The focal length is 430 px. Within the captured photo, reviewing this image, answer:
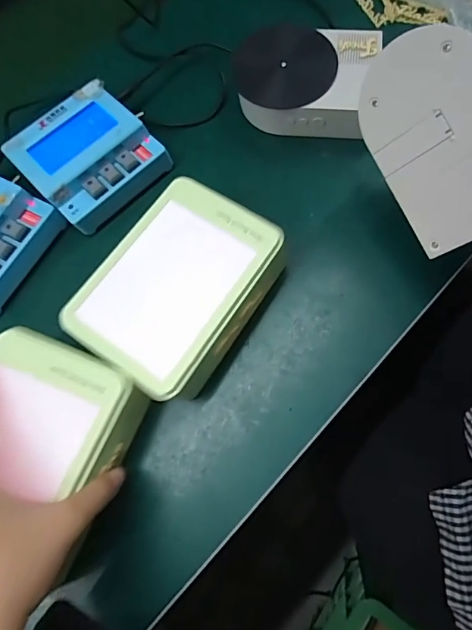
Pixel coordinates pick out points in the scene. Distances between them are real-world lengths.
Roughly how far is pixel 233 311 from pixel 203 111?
22.3cm

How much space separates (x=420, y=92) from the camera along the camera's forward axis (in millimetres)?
237

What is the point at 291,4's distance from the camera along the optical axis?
0.44m

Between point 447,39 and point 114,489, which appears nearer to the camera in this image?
point 447,39

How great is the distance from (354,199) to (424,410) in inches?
9.87

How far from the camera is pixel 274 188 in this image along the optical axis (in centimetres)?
38.0

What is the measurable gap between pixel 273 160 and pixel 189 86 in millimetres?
122

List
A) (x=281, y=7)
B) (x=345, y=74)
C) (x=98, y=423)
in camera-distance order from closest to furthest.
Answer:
(x=98, y=423) < (x=345, y=74) < (x=281, y=7)

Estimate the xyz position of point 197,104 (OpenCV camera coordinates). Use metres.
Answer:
(-0.037, -0.215, 0.409)

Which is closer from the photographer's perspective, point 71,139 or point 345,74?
point 345,74

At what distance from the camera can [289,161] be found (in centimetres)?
38.4

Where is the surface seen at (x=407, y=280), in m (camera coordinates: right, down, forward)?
(0.142, -0.030, 0.334)

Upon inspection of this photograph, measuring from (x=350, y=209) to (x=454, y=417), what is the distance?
0.26m

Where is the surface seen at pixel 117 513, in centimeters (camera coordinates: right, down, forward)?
(-7.7, 13.1, 34.6)

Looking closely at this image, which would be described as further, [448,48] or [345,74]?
[345,74]

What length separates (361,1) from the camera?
1.349ft

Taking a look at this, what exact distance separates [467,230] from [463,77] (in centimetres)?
9.4

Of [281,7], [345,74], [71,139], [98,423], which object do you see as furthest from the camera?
[281,7]

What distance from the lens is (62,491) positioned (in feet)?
0.96

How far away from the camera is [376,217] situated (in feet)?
1.17

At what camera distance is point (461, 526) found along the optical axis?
38.0 cm

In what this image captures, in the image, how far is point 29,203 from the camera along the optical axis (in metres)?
0.38

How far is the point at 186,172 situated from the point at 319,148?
0.418 feet
